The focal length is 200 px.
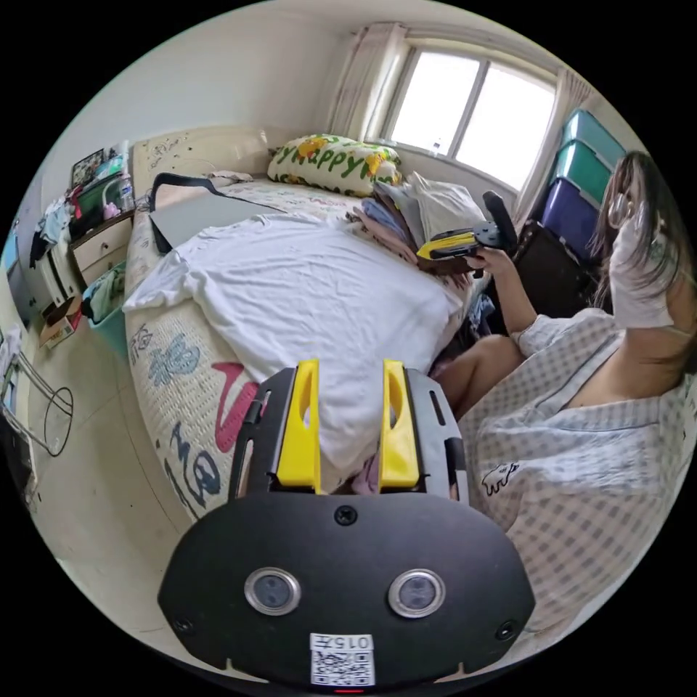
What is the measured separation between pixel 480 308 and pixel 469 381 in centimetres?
47.8

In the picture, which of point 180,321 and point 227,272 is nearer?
point 180,321

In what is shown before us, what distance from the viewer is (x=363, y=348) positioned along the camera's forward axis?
1.030 feet

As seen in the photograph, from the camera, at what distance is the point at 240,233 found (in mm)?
473

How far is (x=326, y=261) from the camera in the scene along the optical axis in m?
0.46

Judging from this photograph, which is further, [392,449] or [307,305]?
[307,305]

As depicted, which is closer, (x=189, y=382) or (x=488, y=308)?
(x=189, y=382)

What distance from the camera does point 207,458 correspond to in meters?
0.17

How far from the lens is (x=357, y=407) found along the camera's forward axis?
0.25 meters

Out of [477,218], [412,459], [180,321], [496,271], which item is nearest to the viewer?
[412,459]

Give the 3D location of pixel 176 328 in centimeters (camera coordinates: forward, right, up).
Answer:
(26.8, -29.8, 4.8)

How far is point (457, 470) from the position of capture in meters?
0.06

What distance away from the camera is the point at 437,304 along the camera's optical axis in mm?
458

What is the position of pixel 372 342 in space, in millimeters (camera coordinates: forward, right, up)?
(326, 31, 23)

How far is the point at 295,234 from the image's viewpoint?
51.6 cm

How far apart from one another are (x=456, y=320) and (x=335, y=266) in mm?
390

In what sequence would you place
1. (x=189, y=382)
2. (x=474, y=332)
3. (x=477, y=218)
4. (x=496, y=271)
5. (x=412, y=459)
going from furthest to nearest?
(x=474, y=332)
(x=477, y=218)
(x=496, y=271)
(x=189, y=382)
(x=412, y=459)

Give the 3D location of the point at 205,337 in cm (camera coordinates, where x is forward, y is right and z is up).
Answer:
(27.1, -23.1, 3.0)

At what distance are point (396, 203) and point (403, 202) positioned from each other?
0.02m

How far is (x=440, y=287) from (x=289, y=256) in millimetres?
405

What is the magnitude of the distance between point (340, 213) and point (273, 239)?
1.562 ft

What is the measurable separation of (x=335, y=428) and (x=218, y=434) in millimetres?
137

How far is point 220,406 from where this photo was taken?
20.9 cm
